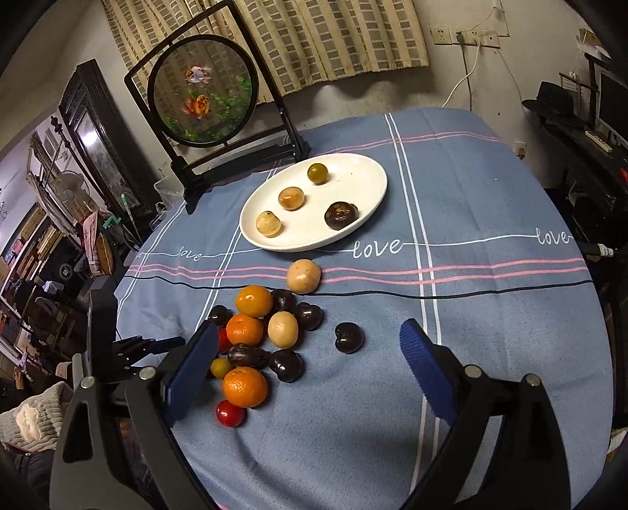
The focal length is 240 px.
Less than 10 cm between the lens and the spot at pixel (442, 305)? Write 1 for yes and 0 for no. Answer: 0
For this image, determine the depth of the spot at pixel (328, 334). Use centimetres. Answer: Roughly 24.9 cm.
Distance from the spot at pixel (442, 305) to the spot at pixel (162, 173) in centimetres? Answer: Roughly 188.4 cm.
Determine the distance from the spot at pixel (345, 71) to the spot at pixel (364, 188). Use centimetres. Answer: Roughly 75.2 cm.
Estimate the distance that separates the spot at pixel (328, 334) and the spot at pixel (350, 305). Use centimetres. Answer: Roughly 4.0 cm.
